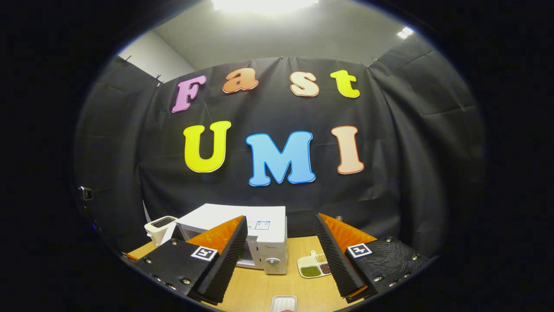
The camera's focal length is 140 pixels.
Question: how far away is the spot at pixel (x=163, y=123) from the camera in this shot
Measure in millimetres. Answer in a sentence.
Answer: The spot at pixel (x=163, y=123) lies at roughly 670 mm from the camera.

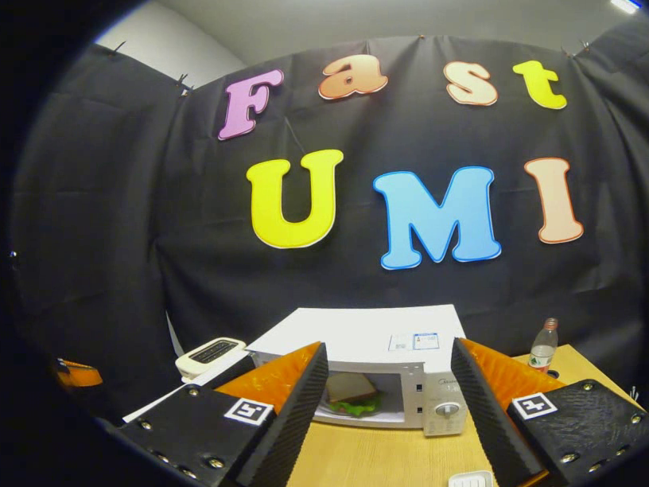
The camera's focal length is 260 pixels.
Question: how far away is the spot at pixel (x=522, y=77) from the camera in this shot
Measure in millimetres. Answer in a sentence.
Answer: The spot at pixel (x=522, y=77) lies at roughly 499 mm from the camera.

